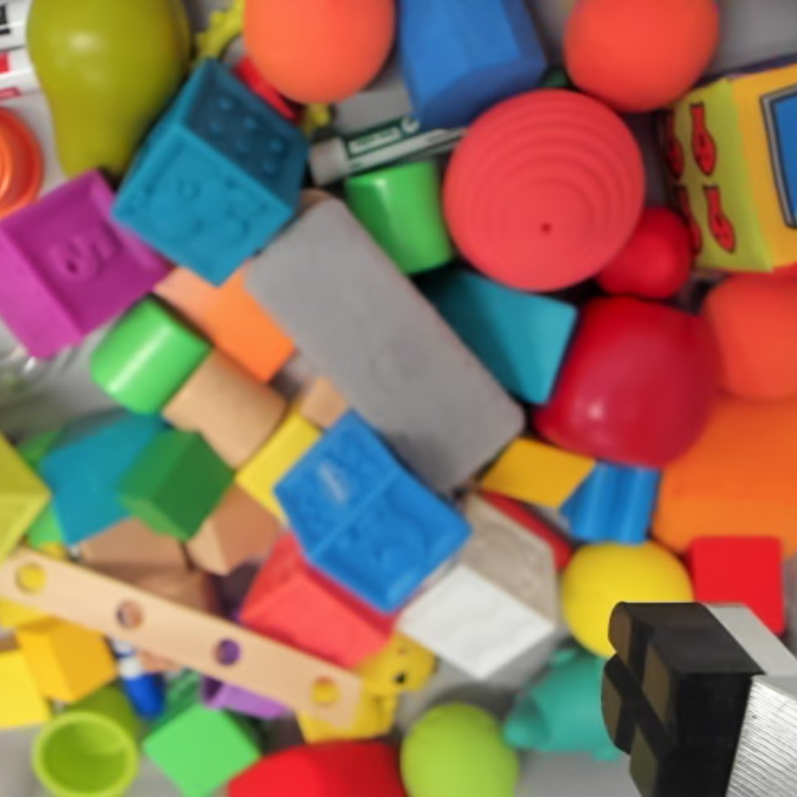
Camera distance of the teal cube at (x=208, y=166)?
12.3 inches or so.
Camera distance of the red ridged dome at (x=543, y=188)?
12.7 inches or so.
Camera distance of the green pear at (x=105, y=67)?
12.4 inches or so.
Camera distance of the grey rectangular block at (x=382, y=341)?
13.4 inches or so.
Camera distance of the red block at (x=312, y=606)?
15.1 inches or so.
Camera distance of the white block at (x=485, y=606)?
15.4 inches or so.
